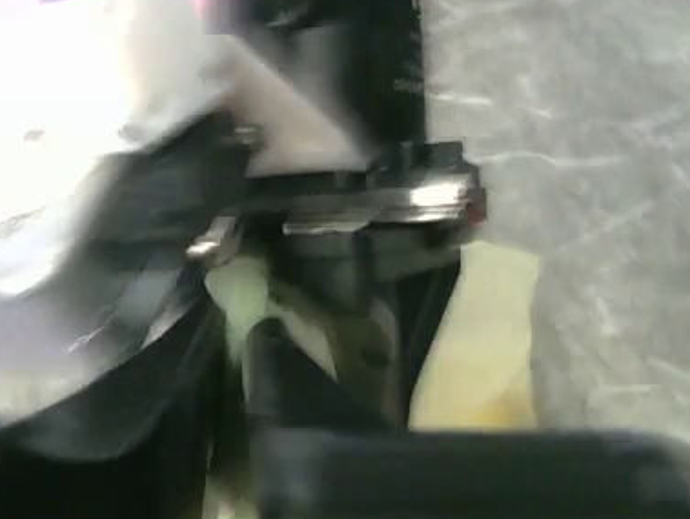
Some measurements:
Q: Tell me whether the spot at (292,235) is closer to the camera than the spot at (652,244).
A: yes
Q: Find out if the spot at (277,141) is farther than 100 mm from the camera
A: yes
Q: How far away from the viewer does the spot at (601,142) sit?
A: 468 mm
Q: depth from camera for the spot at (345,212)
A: 154 mm
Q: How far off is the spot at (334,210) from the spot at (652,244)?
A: 335 mm
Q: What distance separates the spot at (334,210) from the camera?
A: 154 mm
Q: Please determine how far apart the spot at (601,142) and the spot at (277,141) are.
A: 364 mm
